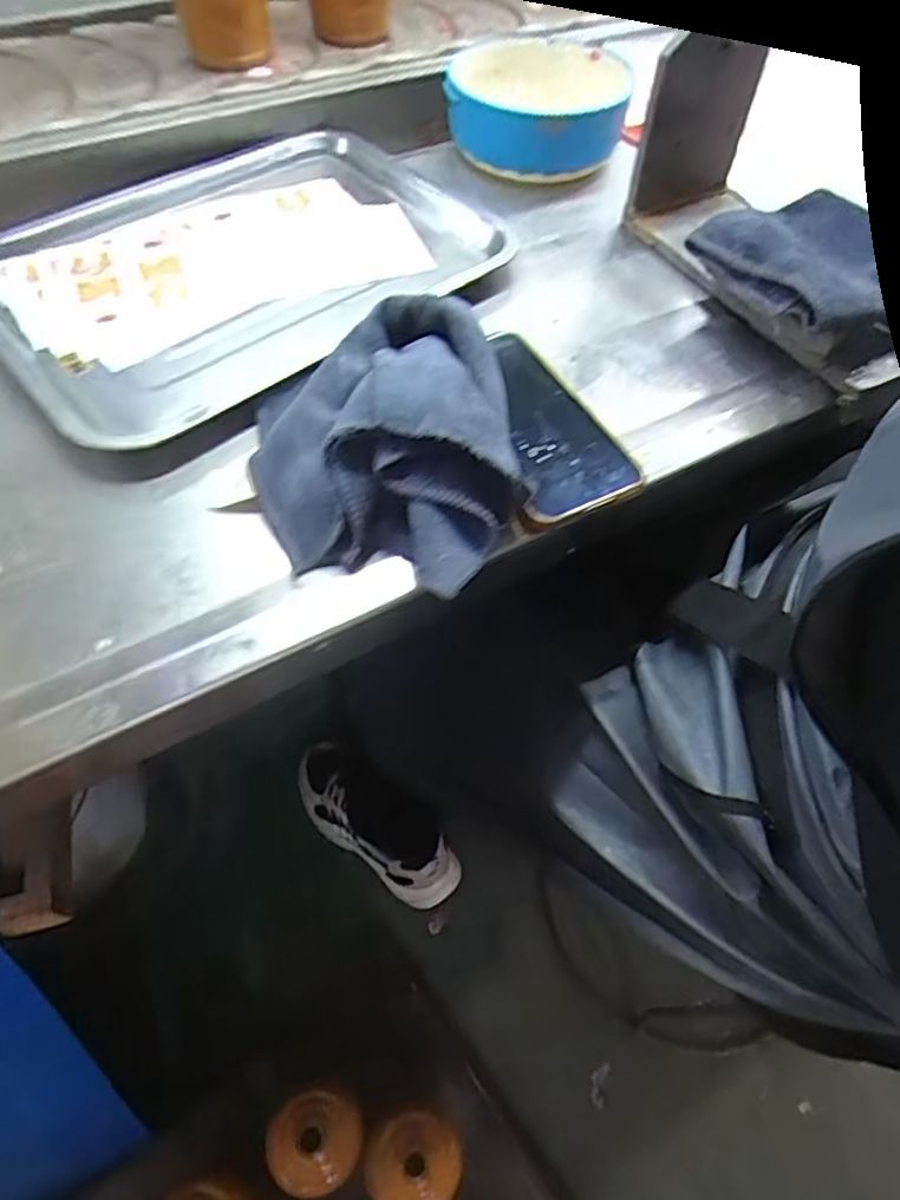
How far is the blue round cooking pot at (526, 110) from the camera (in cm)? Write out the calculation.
Edges: (443, 91), (633, 91)
Real size ~ 17.3 cm
Size in the image = 633 - 443 = 190 px
Focal length ~ 710 px
Distance from the camera = focal length * real size / size in the image = 710 * 17.3 / 190 = 64.6 cm
